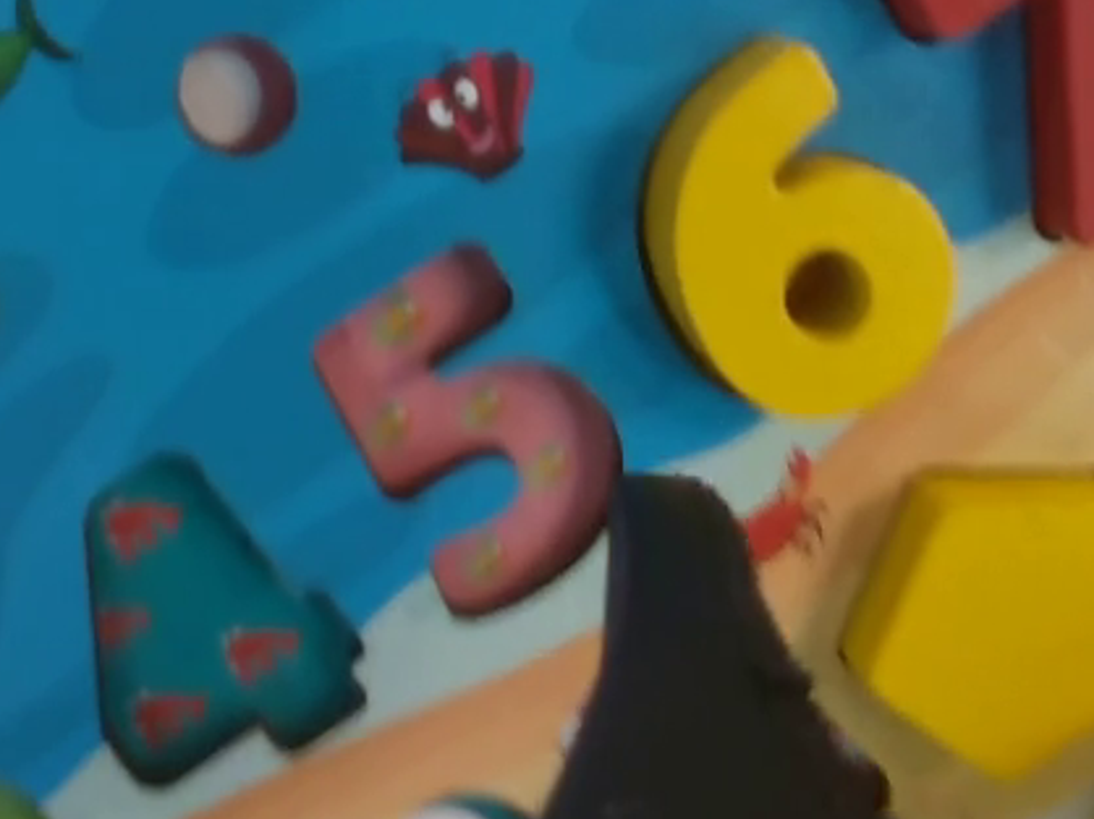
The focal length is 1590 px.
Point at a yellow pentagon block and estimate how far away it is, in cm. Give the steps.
Location: (1003, 613)
Endpoints: (1003, 469), (1003, 778)
Size in the image = 778 - 469 = 309 px
Physical size: about 3.6 cm
Depth = focal length * physical size / size in the image = 1590 * 3.6 / 309 = 18.5 cm
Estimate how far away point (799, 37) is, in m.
0.17
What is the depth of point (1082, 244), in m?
0.17
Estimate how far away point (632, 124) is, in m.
0.17
